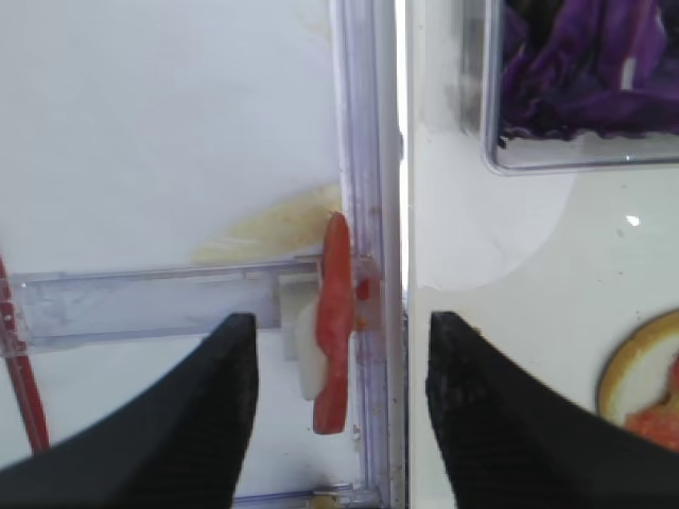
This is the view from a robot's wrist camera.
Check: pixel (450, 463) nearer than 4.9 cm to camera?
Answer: nope
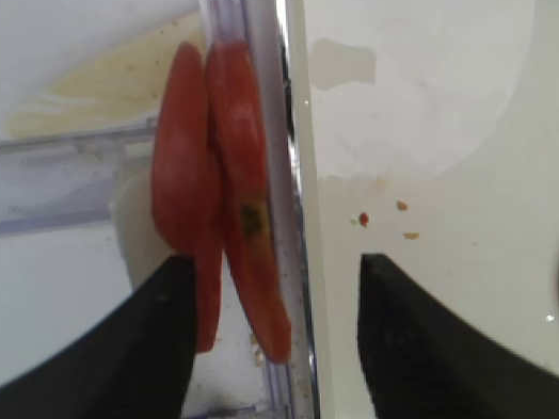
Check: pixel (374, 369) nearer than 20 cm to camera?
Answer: yep
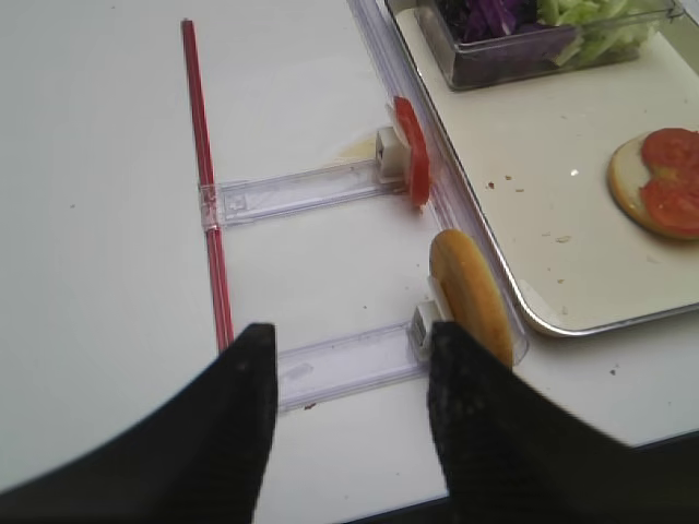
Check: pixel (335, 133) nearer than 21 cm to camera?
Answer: nope
